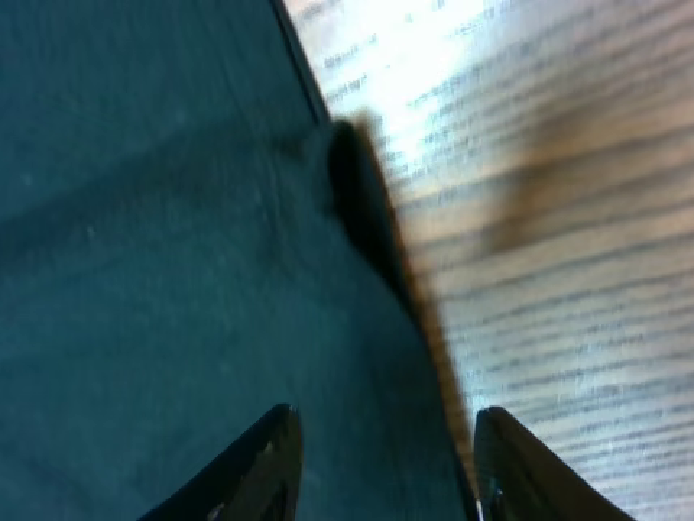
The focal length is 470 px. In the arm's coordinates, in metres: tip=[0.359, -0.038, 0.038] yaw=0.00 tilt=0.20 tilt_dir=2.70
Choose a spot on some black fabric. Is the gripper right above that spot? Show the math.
Black fabric: at (161, 295)
Spot straight below the gripper: (414, 326)
Error right in the image ≈ -0.084 m
Error up in the image ≈ 0.002 m
Image right, in the arm's axes = (cos(yaw), sin(yaw)) = (cos(0.00), sin(0.00)) = (1.000, 0.000)
Image up, in the arm's axes = (-sin(yaw), cos(yaw)) = (0.000, 1.000)
Move = error right × image right + error up × image up = -0.084 × (1.000, 0.000) + 0.002 × (0.000, 1.000) = (-0.084, 0.002) m
Goal = tip + move = (0.359, -0.038) + (-0.084, 0.002) = (0.275, -0.036) m
Distance to move = √((-0.084)² + 0.002²) = 0.084 m
Lined up (within 0.02 m)? 0.084 ≥ 0.02, so no
